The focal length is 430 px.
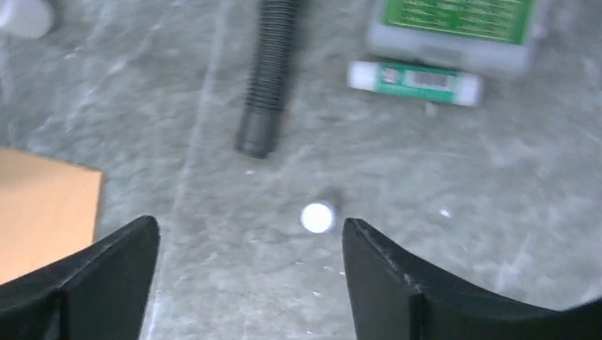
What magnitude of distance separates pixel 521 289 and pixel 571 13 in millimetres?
170

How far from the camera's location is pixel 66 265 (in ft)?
0.32

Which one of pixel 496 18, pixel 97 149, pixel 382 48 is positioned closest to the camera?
pixel 496 18

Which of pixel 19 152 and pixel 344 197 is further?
pixel 19 152

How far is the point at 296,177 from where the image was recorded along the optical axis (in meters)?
0.31

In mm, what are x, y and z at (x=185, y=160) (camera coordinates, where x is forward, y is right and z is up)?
(323, -88, 8)

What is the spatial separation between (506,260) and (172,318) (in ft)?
0.80

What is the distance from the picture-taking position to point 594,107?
0.27 meters

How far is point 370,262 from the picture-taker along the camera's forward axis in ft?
0.35

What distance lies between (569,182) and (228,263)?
0.23 m

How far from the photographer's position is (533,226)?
10.99 inches

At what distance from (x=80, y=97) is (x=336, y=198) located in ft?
0.72

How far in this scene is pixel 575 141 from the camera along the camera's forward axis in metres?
0.27

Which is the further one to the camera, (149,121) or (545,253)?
(149,121)

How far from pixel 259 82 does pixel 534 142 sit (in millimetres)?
175

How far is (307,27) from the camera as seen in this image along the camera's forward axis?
29.8 cm

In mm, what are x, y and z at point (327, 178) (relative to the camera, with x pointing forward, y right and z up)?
(302, 18, -6)

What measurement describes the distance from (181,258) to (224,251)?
0.120 feet

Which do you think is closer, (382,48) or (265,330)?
(382,48)

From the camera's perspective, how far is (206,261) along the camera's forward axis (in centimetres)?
32.5

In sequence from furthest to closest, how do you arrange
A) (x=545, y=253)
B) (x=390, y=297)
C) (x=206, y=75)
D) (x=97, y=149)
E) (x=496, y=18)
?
1. (x=97, y=149)
2. (x=206, y=75)
3. (x=545, y=253)
4. (x=496, y=18)
5. (x=390, y=297)

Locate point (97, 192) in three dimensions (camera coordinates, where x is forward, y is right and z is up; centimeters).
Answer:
(33.9, -16.5, -1.9)

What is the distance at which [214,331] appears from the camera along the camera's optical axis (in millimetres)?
327
